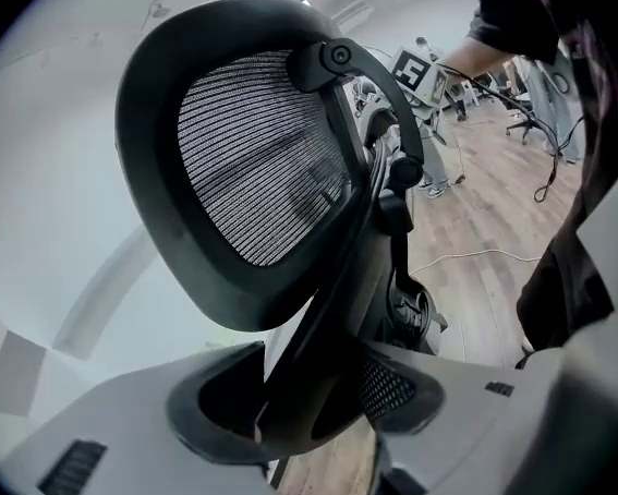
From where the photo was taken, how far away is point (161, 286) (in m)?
0.74

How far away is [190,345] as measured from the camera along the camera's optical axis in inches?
28.50

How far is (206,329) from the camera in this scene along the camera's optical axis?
2.719 ft

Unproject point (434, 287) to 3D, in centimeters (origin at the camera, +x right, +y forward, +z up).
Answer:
(84.7, 93.7, -25.7)

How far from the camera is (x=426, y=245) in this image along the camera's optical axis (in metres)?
1.18

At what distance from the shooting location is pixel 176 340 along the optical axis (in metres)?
0.68

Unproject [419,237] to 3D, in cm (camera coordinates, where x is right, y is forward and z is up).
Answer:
(96.0, 128.9, 10.1)

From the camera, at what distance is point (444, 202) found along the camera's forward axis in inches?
51.33

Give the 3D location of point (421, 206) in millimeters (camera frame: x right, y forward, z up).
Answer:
(1145, 1487, 431)

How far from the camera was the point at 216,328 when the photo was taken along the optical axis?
0.86 meters

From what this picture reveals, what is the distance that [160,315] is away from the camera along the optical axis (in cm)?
67.6

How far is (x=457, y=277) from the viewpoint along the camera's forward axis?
0.85 m
